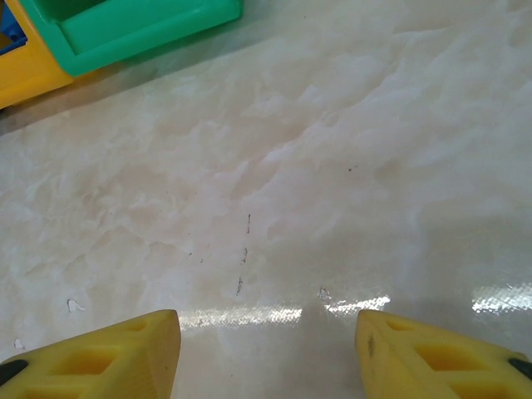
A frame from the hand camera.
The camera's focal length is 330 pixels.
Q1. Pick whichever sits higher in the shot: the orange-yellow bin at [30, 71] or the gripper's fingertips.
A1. the orange-yellow bin at [30, 71]

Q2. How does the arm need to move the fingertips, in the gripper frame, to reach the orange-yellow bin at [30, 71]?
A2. 154 millimeters left, 58 millimeters up, 160 millimeters forward

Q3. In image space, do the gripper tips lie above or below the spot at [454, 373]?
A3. above

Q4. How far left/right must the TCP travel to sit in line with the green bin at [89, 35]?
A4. 102 millimeters left

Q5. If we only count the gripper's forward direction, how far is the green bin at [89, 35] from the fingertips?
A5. 143 millimeters

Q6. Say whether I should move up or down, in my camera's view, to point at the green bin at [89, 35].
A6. up

